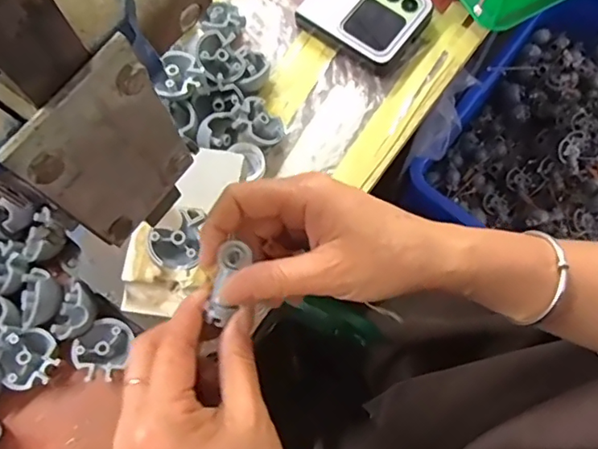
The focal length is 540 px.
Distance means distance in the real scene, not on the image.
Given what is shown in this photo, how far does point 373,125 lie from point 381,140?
1.4 centimetres

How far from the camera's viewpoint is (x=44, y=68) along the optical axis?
0.15 m

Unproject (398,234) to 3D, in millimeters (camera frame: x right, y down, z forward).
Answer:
(51, 5, 271)

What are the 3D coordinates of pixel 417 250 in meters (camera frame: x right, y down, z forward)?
(0.060, 0.013, 0.269)

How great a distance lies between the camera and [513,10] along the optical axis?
419mm

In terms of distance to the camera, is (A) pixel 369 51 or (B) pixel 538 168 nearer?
(A) pixel 369 51

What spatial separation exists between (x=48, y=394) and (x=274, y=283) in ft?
0.64

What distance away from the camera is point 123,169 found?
212mm

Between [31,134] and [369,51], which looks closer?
[31,134]

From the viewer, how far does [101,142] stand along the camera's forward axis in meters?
0.19

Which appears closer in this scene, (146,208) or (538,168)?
(146,208)

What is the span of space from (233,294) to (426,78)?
0.26 metres

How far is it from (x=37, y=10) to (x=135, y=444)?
0.572ft

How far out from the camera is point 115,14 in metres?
0.17

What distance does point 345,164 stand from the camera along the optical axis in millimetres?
411

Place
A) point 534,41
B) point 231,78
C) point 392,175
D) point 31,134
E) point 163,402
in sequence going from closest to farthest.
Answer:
point 31,134
point 163,402
point 231,78
point 392,175
point 534,41

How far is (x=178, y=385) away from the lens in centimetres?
24.7

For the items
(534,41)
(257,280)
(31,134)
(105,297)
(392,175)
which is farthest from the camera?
(534,41)

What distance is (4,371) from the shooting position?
362 millimetres

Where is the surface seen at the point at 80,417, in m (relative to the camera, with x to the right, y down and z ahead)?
(-0.142, 0.125, 0.362)

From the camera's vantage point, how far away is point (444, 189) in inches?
34.65

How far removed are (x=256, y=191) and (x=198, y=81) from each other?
149mm

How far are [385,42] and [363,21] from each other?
0.03 m
